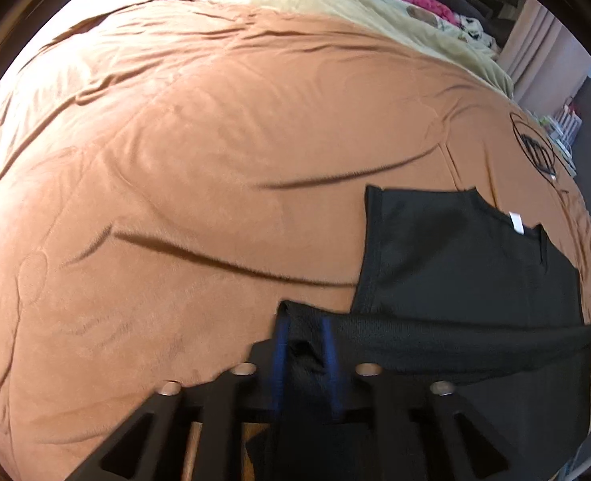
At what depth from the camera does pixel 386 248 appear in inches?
6.32

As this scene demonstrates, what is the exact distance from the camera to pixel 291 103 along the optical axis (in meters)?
0.254

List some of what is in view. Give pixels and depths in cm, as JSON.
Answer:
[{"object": "brown bedspread", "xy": [181, 160], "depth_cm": 18.8}]

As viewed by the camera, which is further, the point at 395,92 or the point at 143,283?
the point at 395,92

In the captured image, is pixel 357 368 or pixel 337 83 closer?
pixel 357 368

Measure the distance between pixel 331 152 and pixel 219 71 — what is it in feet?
0.790

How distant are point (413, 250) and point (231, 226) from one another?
0.422 ft

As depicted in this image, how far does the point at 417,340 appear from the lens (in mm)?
116

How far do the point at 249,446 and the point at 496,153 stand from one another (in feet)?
1.627

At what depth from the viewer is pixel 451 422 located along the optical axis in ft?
0.140

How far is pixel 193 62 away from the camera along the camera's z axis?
12.30 inches

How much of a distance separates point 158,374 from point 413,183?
0.833 feet

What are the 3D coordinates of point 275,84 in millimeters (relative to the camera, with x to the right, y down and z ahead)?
(-28, -207, 278)

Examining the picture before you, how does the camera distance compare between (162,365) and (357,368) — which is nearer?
(357,368)

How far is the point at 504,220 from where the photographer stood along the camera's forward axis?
0.203m

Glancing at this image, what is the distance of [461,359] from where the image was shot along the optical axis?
0.116 m

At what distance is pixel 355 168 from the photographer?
20.7cm

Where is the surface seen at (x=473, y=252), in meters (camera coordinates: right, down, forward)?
(0.156, 0.008, 0.174)
